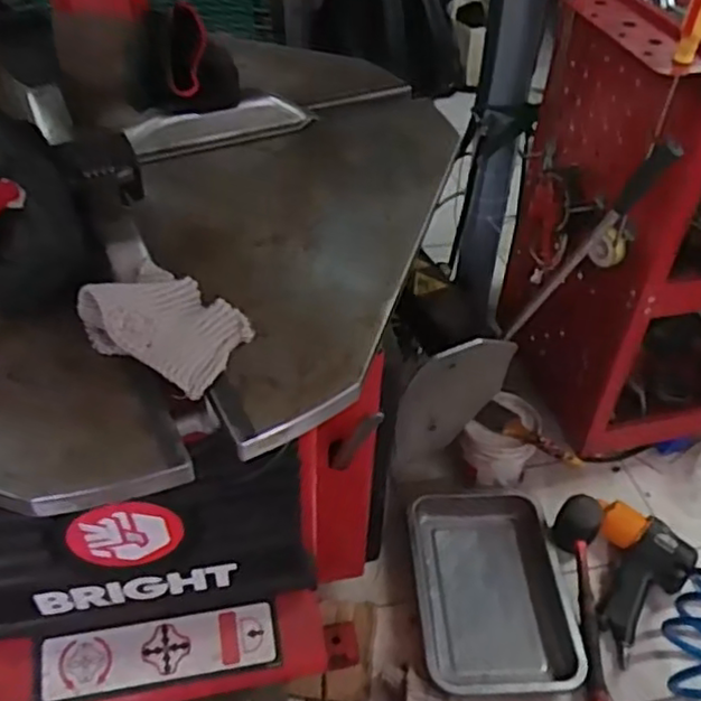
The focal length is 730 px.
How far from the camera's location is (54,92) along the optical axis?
61.9 centimetres

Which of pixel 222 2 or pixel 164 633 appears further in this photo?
pixel 222 2

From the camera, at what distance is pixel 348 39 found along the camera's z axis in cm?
205.5

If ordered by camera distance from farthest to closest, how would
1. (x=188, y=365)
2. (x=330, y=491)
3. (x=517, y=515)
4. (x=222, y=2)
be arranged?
(x=222, y=2) → (x=517, y=515) → (x=330, y=491) → (x=188, y=365)

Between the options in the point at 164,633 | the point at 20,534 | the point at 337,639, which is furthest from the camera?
the point at 337,639

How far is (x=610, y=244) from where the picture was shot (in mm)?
953

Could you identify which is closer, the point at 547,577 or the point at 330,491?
the point at 330,491

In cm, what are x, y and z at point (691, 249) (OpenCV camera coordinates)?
(47.1, -14.0, 101.3)

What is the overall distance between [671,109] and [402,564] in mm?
719

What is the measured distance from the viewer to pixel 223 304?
1.447 ft

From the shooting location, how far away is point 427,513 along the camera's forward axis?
115.6 centimetres

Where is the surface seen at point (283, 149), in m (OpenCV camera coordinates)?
(-0.056, -0.169, 0.615)

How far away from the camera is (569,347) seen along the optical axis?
1197 millimetres

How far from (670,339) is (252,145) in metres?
1.064

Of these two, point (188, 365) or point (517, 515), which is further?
point (517, 515)

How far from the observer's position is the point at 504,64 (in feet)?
3.861

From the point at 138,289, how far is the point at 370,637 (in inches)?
30.07

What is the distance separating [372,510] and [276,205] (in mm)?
519

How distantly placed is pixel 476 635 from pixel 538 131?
0.772 meters

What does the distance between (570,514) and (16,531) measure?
2.585 feet

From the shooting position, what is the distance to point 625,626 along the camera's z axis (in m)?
1.041

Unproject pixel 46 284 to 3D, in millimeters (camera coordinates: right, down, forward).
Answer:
(-178, -38, 428)

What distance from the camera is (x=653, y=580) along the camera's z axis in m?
1.074
